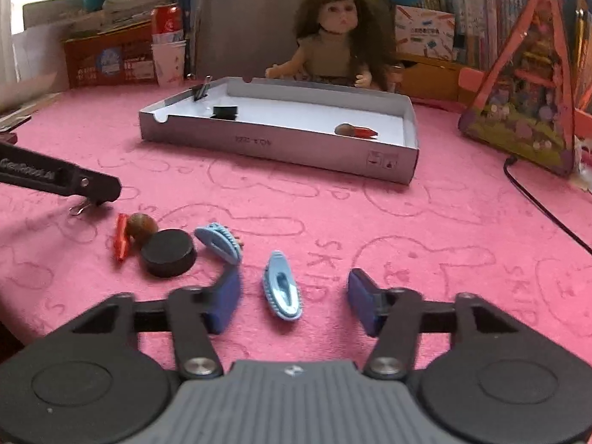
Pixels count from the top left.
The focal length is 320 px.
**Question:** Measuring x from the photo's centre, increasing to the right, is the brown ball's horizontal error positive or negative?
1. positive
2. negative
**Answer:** 2

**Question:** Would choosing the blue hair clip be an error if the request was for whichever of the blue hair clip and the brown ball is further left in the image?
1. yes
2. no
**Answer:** 1

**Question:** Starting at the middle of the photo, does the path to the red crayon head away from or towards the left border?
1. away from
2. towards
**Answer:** 2

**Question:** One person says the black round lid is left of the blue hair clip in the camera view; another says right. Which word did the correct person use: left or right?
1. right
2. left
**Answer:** 2

